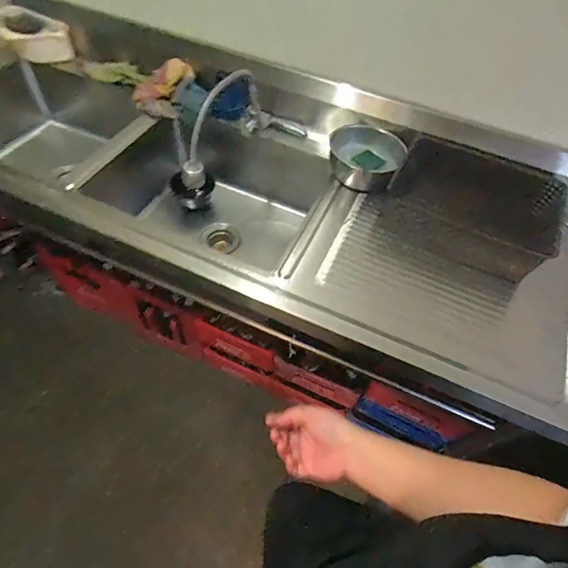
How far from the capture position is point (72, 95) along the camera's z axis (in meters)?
1.338

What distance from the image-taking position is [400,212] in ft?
2.879

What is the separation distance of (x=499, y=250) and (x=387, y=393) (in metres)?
0.450

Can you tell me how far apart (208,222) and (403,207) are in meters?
0.659

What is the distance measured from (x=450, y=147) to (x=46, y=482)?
2.111m

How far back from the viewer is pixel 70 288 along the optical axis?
4.784 feet

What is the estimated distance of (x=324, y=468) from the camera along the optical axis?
499 millimetres

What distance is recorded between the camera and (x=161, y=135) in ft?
3.761

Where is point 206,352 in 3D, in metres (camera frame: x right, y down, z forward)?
(-0.262, 0.234, 1.354)

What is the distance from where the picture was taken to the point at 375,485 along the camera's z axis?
17.20 inches

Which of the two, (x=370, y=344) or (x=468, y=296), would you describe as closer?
(x=370, y=344)

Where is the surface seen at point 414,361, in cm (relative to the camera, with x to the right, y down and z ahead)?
(23.0, 13.7, 70.2)

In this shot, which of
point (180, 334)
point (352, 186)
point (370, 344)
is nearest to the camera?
point (370, 344)

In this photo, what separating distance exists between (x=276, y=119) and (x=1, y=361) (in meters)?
1.819

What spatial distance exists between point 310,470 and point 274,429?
68mm

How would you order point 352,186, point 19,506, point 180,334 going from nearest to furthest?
point 352,186, point 180,334, point 19,506

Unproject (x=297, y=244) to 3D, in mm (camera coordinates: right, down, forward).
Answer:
(29, -84, 861)

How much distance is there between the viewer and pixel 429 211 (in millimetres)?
832

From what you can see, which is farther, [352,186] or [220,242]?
[220,242]

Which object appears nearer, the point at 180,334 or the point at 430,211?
the point at 430,211

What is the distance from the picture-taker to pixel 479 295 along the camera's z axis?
82.4 cm

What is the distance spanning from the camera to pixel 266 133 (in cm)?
105.6

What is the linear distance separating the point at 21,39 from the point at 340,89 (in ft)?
3.174
